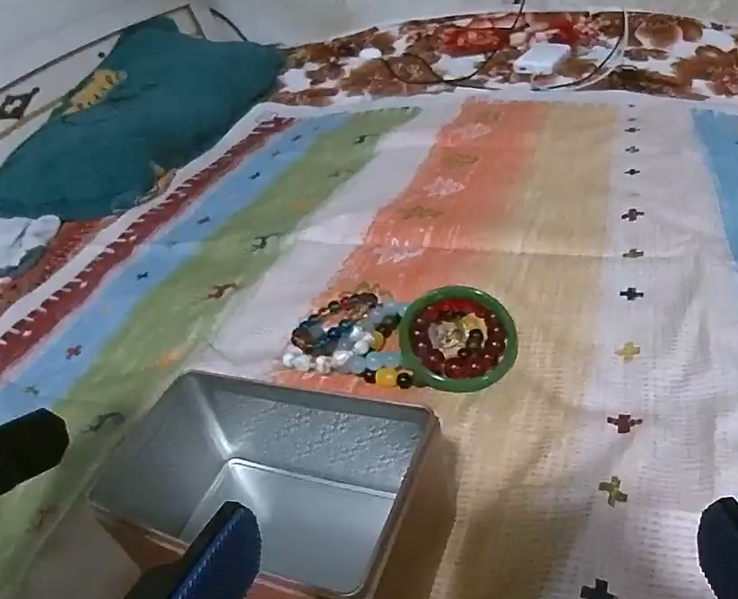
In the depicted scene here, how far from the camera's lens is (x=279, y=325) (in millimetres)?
410

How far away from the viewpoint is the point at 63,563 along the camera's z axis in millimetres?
261

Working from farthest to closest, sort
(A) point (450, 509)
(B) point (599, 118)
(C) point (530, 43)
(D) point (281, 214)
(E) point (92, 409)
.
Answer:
1. (C) point (530, 43)
2. (B) point (599, 118)
3. (D) point (281, 214)
4. (E) point (92, 409)
5. (A) point (450, 509)

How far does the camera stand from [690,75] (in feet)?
2.358

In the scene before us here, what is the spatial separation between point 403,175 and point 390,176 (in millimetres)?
15

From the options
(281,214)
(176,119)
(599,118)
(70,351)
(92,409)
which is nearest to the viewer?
(92,409)

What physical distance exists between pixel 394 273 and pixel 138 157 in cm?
51.5

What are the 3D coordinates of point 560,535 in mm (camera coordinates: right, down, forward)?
(81, 104, 216)

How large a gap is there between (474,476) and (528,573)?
64 mm

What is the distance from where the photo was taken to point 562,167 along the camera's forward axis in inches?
21.33

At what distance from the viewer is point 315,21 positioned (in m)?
1.184

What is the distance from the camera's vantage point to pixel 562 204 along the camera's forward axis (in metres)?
0.475

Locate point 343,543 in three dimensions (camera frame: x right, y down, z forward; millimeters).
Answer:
(-15, 114, 244)

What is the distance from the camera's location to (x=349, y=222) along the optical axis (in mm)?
524

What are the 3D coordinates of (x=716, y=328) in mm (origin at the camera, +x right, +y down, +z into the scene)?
(218, 15, 299)

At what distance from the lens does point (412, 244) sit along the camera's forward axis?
1.533ft

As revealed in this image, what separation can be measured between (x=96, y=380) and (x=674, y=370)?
0.422 metres

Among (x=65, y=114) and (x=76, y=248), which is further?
(x=65, y=114)

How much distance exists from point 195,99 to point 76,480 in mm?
746

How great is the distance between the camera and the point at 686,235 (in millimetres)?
391

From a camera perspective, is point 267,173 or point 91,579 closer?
point 91,579

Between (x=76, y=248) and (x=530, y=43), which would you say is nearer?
(x=76, y=248)

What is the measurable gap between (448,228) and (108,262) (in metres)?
0.402
